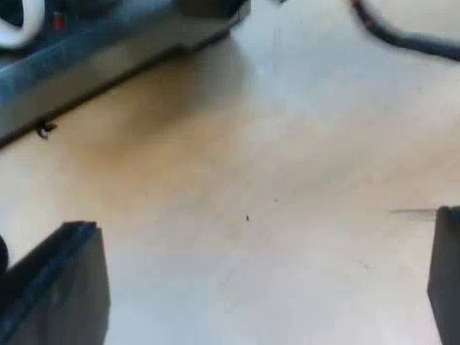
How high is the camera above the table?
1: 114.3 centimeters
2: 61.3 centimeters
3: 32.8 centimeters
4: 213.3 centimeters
3
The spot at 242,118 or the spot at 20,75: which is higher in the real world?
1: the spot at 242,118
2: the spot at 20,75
2
